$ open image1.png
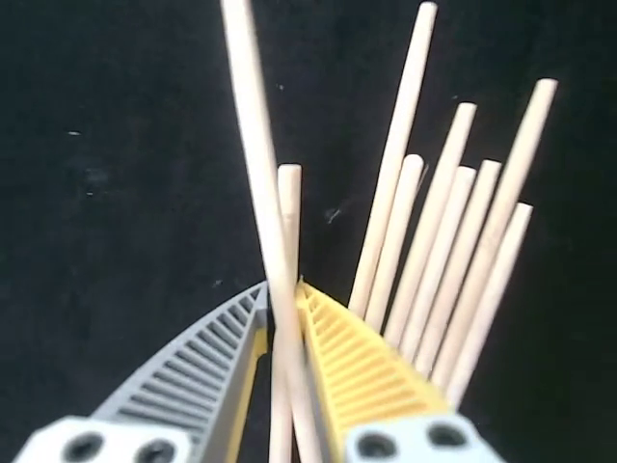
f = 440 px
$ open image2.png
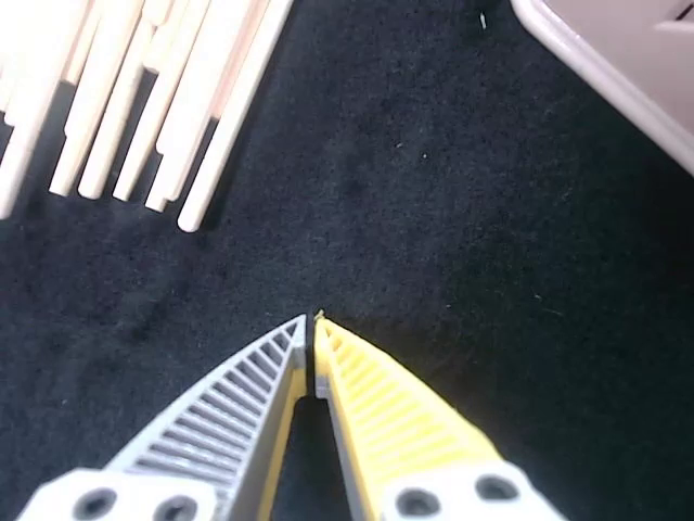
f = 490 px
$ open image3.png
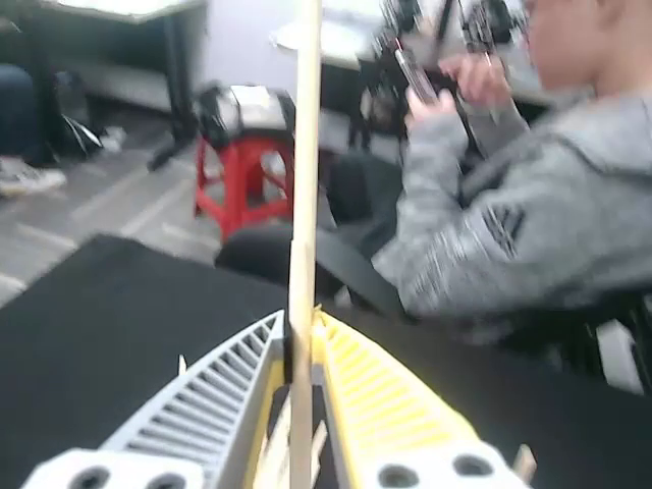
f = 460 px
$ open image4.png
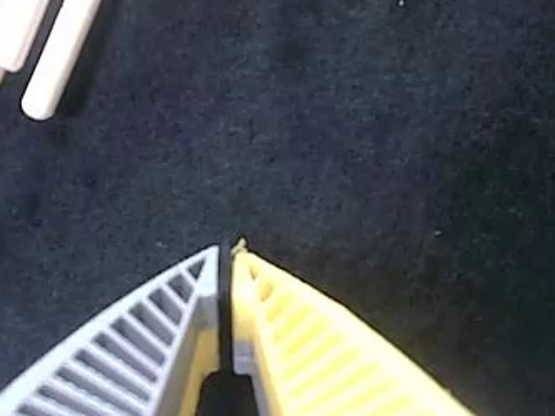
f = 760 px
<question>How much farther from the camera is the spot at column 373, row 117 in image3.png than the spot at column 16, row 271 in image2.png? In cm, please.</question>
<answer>116.2 cm</answer>
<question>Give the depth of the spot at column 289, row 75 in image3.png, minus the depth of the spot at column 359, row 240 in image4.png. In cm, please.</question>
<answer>192.7 cm</answer>
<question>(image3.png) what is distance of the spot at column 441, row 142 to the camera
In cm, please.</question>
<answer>69.6 cm</answer>
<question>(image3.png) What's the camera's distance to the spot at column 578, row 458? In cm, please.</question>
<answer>46.3 cm</answer>
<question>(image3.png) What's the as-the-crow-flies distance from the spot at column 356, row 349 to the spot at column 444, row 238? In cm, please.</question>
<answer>52.3 cm</answer>
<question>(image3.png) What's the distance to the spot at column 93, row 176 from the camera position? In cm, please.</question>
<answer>201.3 cm</answer>
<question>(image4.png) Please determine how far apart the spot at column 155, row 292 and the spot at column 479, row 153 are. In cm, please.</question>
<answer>6.6 cm</answer>
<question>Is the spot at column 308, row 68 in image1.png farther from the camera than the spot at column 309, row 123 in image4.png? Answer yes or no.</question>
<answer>No</answer>
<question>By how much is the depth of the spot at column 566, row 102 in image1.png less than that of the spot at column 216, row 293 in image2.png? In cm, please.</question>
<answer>3.5 cm</answer>
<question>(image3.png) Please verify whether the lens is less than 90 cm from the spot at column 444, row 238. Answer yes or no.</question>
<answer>Yes</answer>
